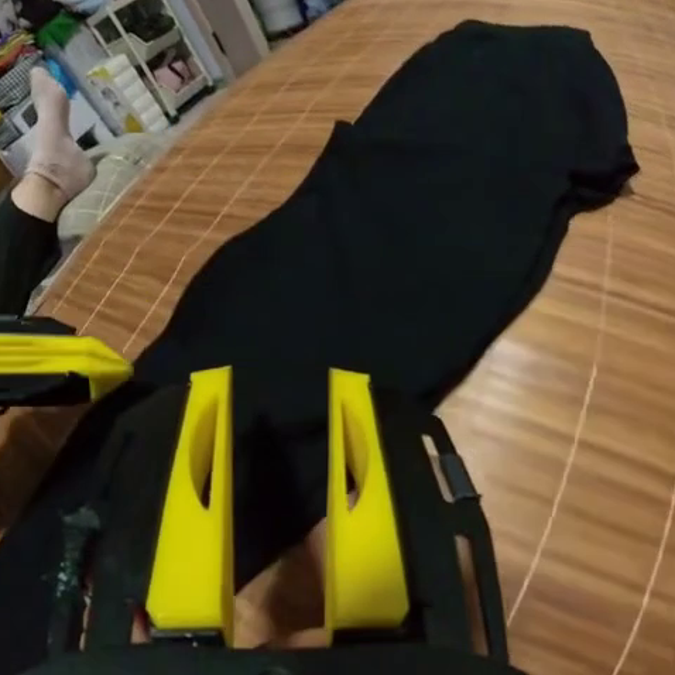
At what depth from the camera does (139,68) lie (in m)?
1.642

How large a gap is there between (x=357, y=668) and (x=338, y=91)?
49.9cm

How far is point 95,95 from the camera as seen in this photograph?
1.661 m

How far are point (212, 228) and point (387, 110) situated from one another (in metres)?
0.193

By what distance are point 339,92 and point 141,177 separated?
0.827ft

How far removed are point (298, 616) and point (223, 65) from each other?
2.453 m

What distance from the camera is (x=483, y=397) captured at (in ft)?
0.638

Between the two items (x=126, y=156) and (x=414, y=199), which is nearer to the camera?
(x=414, y=199)

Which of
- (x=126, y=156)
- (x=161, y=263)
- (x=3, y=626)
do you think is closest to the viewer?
(x=3, y=626)

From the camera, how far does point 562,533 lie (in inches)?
5.91

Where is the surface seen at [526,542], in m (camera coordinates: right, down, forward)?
(0.088, 0.088, 0.152)

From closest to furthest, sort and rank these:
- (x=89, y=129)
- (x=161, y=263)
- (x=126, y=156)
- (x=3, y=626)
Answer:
(x=3, y=626), (x=161, y=263), (x=126, y=156), (x=89, y=129)

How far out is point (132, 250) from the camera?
34.5 centimetres

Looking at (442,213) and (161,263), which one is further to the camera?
(161,263)

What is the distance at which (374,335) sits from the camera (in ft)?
0.718

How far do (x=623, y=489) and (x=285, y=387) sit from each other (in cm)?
18.1

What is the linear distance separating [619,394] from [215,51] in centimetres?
240.8

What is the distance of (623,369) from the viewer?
0.182 meters

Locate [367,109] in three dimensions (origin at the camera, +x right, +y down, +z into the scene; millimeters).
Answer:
(34, -218, 351)

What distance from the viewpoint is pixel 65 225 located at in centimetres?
52.1

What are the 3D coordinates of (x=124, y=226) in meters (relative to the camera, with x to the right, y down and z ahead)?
(-0.221, -0.124, 0.374)

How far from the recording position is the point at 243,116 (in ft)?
1.437
